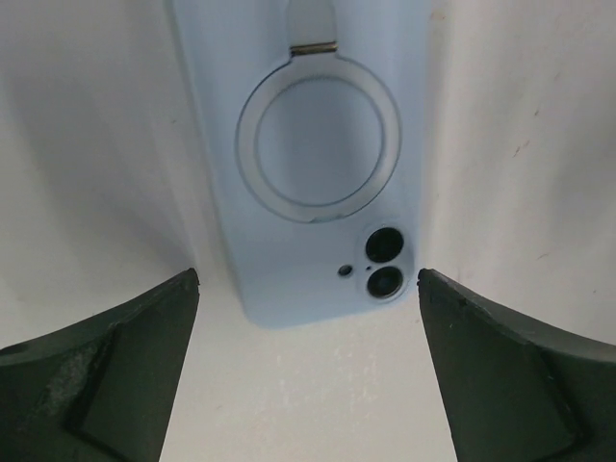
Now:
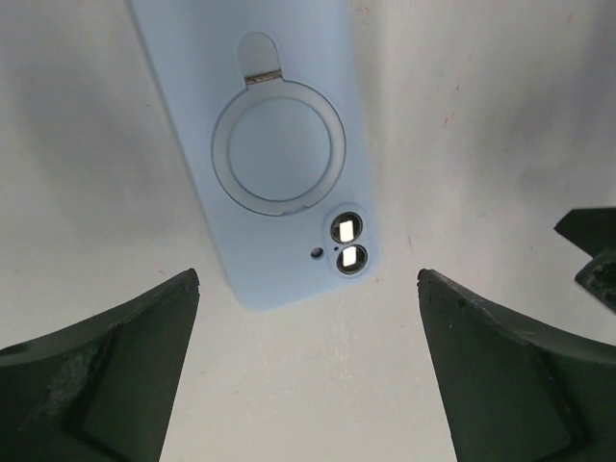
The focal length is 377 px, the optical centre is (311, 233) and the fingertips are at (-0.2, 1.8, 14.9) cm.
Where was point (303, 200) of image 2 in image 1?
[339, 207]
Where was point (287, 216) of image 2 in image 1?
[317, 223]
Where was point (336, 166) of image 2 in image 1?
[384, 171]
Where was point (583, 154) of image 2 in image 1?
out of view
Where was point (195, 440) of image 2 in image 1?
out of view
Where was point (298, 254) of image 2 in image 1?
[323, 269]
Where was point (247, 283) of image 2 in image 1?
[260, 295]
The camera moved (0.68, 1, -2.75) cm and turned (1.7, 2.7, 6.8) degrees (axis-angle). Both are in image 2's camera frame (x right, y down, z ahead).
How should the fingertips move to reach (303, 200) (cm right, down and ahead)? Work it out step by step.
In image 1: (339, 207)
Lens distortion: small
Corrected for the turn = (339, 207) rotated by (-1.7, -2.7, -6.8) degrees = (319, 216)
Shift in x = 319 - 303 = 16 px
Pixels from centre = 319 - 311 = 8 px
Depth = (focal length * move right - pixels from centre * move ahead) / shift = (377 * 0.68 - 8 * (-2.75)) / 16 = (256.36 - (-22)) / 16 = 278.36 / 16 = 17.4 cm
Right of the camera = (x - centre x) * depth / focal length = (303 - 311) * 17.4 / 377 = -0.4 cm
Down from the camera = (y - centre y) * depth / focal length = (200 - 233) * 17.4 / 377 = -1.5 cm
From the fingertips = (right, down, depth) - fingertips = (-0.4, -1.5, 17.4) - (-0.2, 1.8, 14.9) = (-0.2, -3.3, 2.5) cm
Would closing now pinch that exact spot? no
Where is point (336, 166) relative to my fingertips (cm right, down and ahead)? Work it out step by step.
In image 1: (384, 171)
Lens distortion: small
Corrected for the turn = (384, 171) rotated by (-1.7, -2.7, -6.8) degrees = (358, 176)
Shift in x = 358 - 336 = 22 px
Pixels from centre = 358 - 311 = 47 px
Depth = (focal length * move right - pixels from centre * move ahead) / shift = (377 * 0.68 - 47 * (-2.75)) / 22 = (256.36 - (-129.25)) / 22 = 385.61 / 22 = 17.5 cm
Right of the camera = (x - centre x) * depth / focal length = (336 - 311) * 17.5 / 377 = 1.2 cm
Down from the camera = (y - centre y) * depth / focal length = (166 - 233) * 17.5 / 377 = -3.1 cm
From the fingertips = (right, down, depth) - fingertips = (1.2, -3.1, 17.5) - (-0.2, 1.8, 14.9) = (1.4, -4.9, 2.6) cm
Would closing now pinch that exact spot? no
